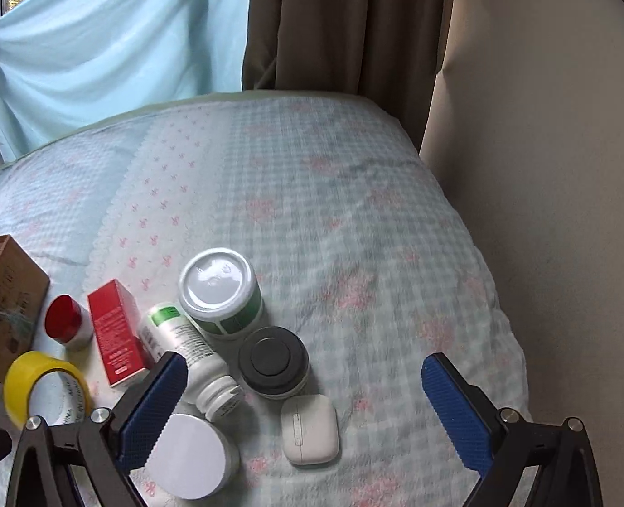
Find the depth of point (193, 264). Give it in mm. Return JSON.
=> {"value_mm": 228}
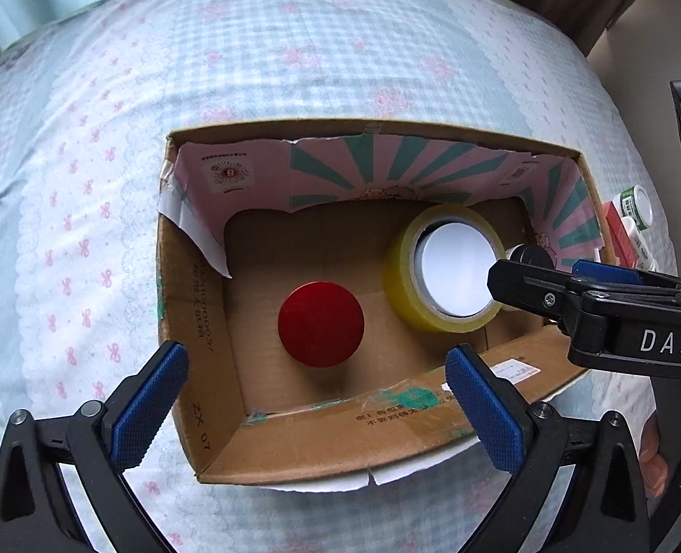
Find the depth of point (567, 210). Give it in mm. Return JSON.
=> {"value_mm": 218}
